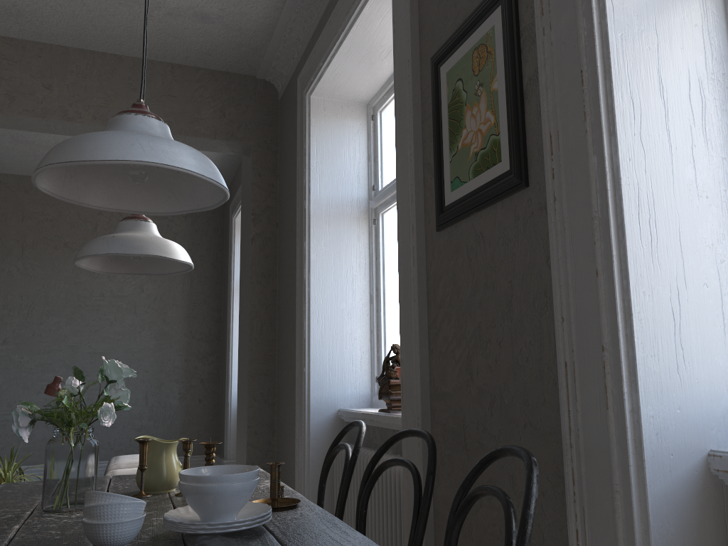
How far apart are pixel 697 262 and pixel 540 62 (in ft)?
1.96

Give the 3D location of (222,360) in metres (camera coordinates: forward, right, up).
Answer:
(7.15, -1.92, -1.00)

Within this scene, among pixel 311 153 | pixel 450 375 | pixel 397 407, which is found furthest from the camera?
pixel 311 153

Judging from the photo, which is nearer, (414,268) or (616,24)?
(616,24)

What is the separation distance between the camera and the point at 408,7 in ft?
7.67

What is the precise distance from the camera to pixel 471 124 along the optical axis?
1.90 m

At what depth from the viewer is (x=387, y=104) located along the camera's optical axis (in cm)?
379

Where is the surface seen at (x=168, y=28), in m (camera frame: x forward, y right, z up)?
(4.02, -1.42, 1.56)

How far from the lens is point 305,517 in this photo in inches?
61.2

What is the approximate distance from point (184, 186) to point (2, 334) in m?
6.12

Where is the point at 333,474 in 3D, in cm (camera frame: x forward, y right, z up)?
(349, -32, -112)

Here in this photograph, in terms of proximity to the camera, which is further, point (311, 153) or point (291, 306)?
point (291, 306)

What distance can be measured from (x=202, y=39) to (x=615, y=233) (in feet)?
11.9

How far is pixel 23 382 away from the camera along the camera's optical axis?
642 cm

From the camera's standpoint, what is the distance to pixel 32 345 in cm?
650

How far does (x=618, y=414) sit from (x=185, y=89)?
4055 mm

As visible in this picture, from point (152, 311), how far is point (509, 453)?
6358mm

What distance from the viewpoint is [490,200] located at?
1.76m

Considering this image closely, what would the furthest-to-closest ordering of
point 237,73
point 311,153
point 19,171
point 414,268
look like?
point 19,171 → point 237,73 → point 311,153 → point 414,268

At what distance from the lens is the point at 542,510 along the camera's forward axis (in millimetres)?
1503

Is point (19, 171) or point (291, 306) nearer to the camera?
point (291, 306)

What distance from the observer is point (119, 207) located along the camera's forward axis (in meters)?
1.46

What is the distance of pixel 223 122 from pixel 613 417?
3909 mm
